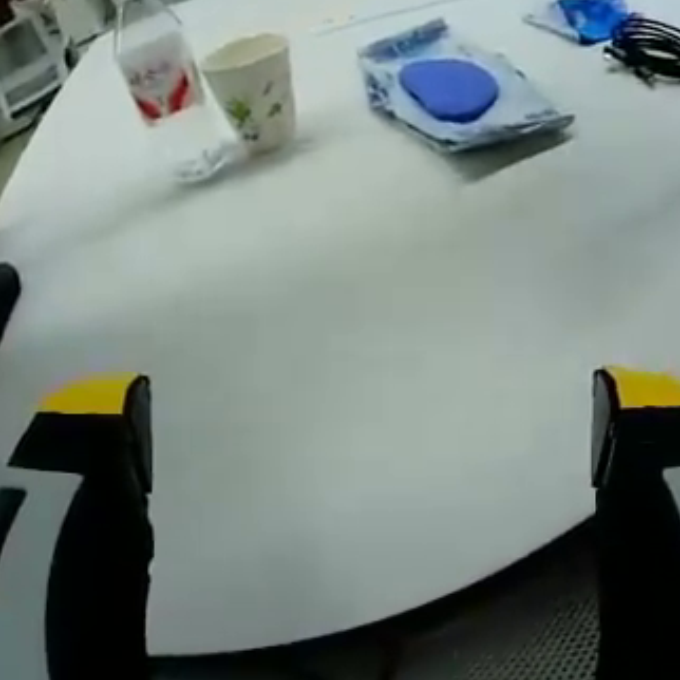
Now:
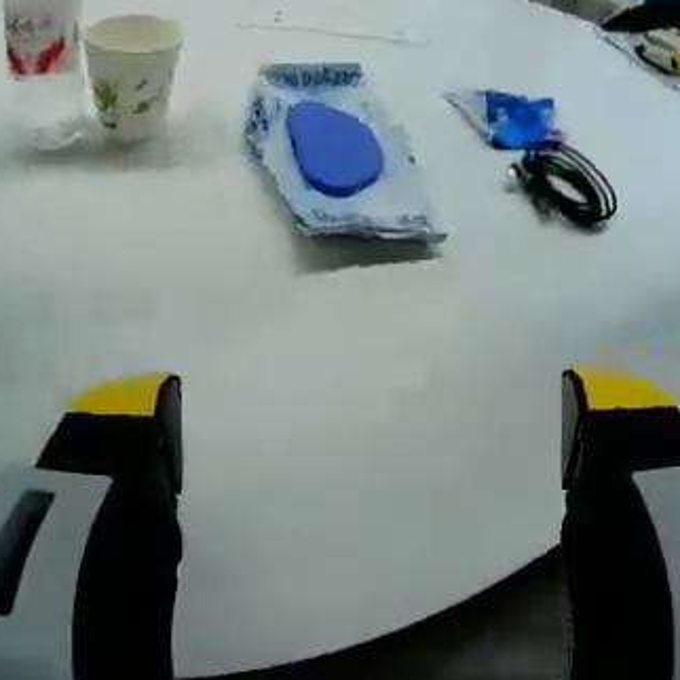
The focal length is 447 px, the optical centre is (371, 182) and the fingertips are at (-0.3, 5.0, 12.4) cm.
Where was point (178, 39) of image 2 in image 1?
[284, 44]
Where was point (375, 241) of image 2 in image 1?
[517, 140]
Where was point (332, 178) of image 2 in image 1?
[459, 108]
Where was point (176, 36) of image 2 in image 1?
[282, 42]
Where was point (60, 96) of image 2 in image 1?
[196, 129]
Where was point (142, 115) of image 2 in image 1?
[276, 117]
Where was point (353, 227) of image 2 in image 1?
[495, 132]
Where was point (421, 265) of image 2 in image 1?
[559, 148]
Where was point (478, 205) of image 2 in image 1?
[589, 89]
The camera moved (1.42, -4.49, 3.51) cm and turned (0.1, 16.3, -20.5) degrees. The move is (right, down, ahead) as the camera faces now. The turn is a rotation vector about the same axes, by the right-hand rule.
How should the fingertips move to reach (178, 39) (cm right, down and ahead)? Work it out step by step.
In image 1: (284, 44)
Lens distortion: too large to triangulate
Depth by eye ≈ 27.2 cm
Right of the camera ≈ -13.1 cm
Down from the camera ≈ -9.7 cm
From the fingertips = (right, down, depth) - fingertips = (-13.1, -9.7, 27.2) - (-0.3, 5.0, 12.4) = (-12.8, -14.7, 14.8) cm
If I closed now, would that point be between the fingertips? no
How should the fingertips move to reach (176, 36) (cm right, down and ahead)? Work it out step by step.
In image 1: (282, 42)
Lens distortion: too large to triangulate
Depth by eye ≈ 27.9 cm
Right of the camera ≈ -13.6 cm
Down from the camera ≈ -10.1 cm
From the fingertips = (right, down, depth) - fingertips = (-13.6, -10.1, 27.9) - (-0.3, 5.0, 12.4) = (-13.3, -15.1, 15.5) cm
If I closed now, would that point be between the fingertips? no
